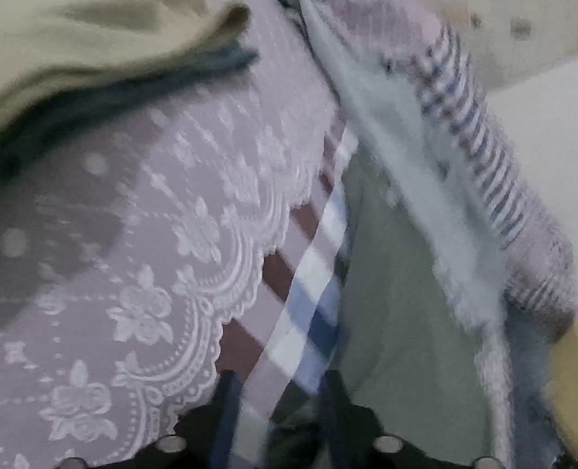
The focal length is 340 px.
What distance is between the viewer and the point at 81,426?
0.271 ft

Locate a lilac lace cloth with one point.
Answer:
(152, 265)

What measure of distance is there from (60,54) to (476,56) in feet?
4.487

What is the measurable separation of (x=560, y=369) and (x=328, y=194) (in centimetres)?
150.2

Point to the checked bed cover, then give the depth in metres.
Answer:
(305,287), 0.188 metres

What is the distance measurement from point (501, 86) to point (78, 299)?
144.1cm

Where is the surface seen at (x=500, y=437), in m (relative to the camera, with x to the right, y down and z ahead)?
(0.579, 0.507, 0.647)

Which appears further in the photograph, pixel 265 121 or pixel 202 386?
pixel 265 121

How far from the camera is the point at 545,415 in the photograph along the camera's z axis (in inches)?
29.59

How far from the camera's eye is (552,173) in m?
1.145

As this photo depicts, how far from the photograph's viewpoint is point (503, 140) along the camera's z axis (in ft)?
2.968

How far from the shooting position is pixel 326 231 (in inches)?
8.71

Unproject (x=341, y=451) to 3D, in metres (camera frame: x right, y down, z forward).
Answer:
(0.014, 0.055, 0.073)

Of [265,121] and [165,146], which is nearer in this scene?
[165,146]

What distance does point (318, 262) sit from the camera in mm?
204

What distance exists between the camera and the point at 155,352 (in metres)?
0.110

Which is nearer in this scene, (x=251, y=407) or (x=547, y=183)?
(x=251, y=407)

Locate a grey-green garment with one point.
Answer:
[399,319]

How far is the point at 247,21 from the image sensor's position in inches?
7.29

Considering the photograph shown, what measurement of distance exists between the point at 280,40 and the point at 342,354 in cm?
36.4

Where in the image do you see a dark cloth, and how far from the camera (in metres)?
(152, 85), 0.133 metres
